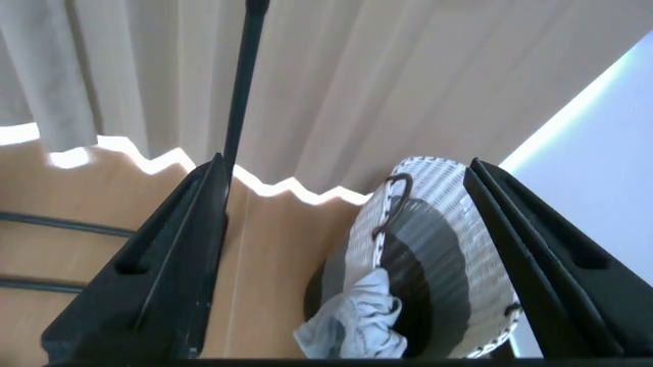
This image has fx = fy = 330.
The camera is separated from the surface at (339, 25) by 74.1 centimetres.
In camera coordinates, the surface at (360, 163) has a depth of 110.2 centimetres.
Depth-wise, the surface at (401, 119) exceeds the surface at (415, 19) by 22.5 centimetres.
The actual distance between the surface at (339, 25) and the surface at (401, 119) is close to 33.3 centimetres.
